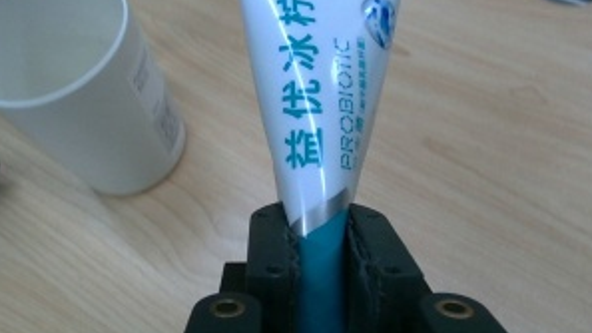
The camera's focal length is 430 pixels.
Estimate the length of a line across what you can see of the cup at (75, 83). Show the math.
True size ≈ 6.8 cm
Edges: (33, 138), (131, 12)
Size in pixels = √((131 - 33)² + (138 - 12)²) = 160 px
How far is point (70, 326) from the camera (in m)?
0.23
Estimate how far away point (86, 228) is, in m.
0.25
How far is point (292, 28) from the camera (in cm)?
9.0
